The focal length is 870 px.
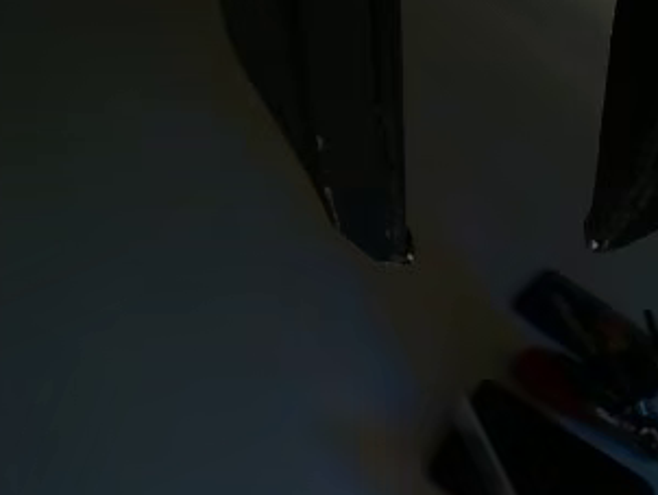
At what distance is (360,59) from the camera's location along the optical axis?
79mm

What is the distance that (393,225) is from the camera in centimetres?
9.7

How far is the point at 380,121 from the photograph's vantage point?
3.33 inches

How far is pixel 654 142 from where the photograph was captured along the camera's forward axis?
8.3cm

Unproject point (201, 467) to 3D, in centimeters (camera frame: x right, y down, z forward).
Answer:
(-5.2, 9.1, 36.0)

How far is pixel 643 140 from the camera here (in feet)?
0.278

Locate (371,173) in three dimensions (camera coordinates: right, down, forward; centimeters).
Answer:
(0.4, -0.7, 8.9)

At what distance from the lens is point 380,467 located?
15.29 inches

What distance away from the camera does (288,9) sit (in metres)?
0.076

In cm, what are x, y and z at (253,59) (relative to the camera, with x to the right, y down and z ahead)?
(-0.6, -1.7, 8.3)

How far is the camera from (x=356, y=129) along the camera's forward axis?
0.084 meters

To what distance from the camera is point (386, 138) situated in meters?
0.087
